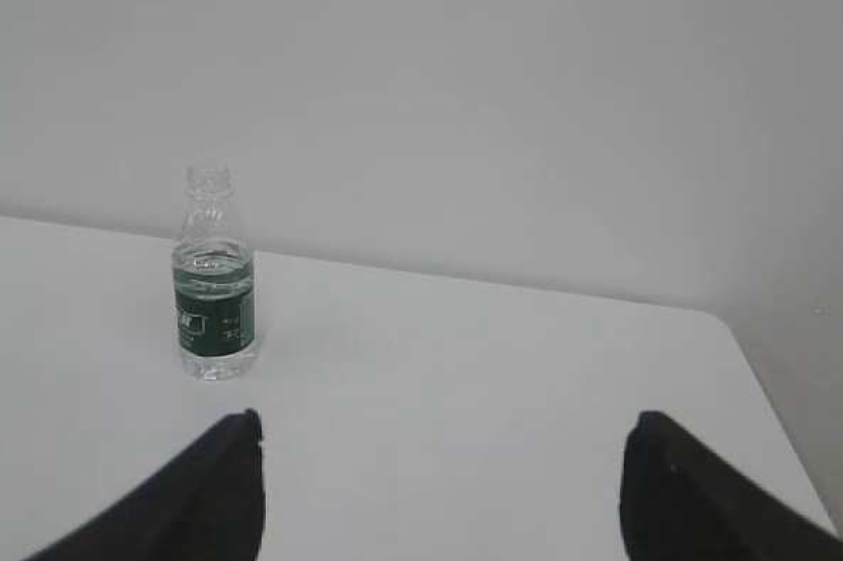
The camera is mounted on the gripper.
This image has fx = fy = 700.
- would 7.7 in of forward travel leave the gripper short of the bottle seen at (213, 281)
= yes
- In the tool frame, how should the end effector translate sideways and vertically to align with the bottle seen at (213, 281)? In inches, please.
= 6.4 to the left, then 5.4 down
